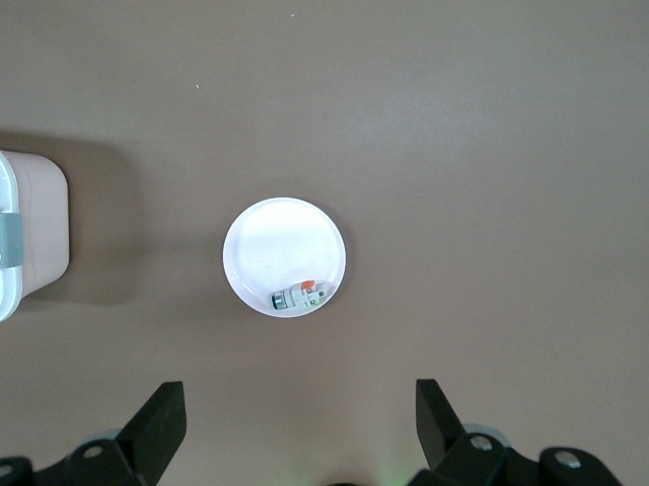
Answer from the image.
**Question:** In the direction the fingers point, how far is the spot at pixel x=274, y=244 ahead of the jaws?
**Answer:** 43.8 cm ahead.

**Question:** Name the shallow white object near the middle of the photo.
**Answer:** a plate

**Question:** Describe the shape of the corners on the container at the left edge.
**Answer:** rounded

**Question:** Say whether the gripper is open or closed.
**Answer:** The gripper is open.

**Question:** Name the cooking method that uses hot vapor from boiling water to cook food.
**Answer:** steaming

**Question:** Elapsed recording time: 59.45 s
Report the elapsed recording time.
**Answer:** The elapsed recording time is 59.45 s.

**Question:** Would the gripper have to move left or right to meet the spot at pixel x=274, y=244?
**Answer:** It's left for the spot at pixel x=274, y=244.

